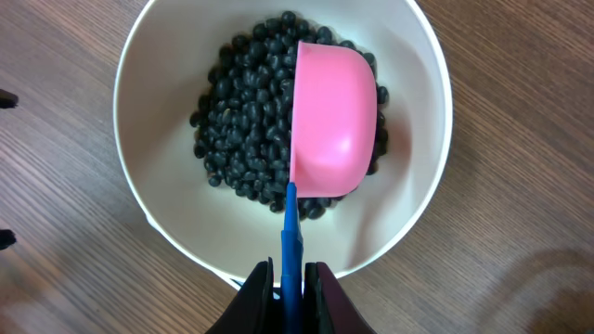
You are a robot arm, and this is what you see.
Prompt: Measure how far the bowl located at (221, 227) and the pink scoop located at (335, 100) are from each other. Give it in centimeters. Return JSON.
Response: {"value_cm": 10.6}

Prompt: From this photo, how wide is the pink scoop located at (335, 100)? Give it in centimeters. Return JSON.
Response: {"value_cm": 4.0}

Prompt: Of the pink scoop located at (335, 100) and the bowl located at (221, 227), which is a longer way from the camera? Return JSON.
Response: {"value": "bowl"}

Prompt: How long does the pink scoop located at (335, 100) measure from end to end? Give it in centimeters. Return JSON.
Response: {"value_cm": 7.5}

